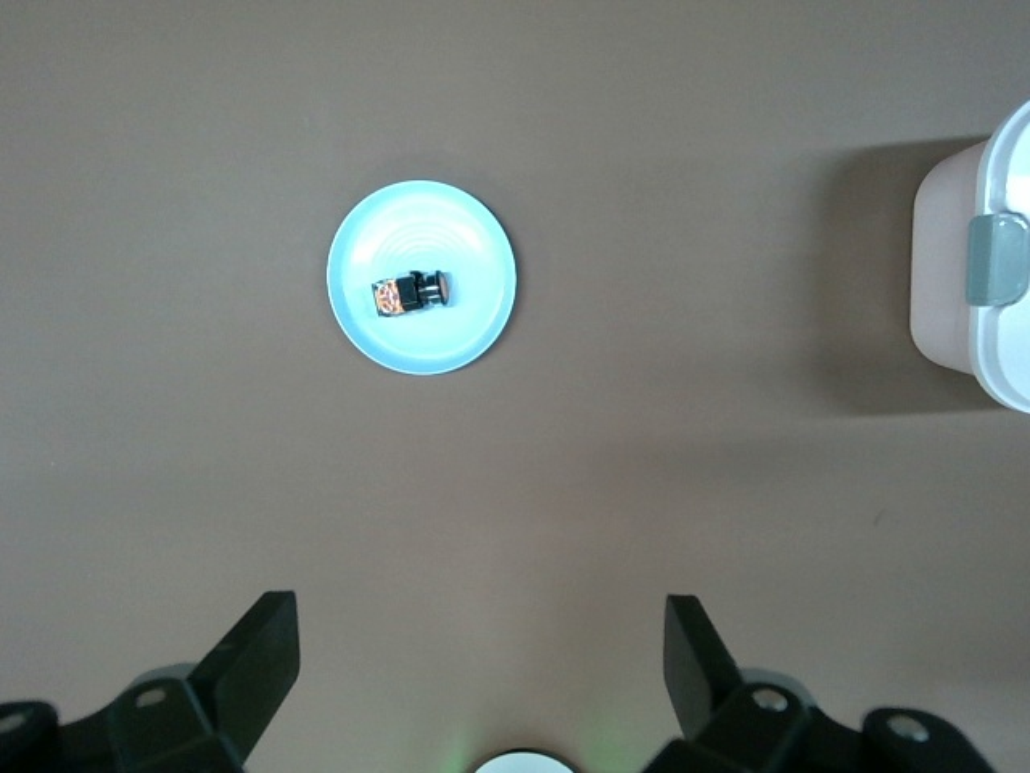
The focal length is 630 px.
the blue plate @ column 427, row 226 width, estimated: 18 cm
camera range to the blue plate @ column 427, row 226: 61 cm
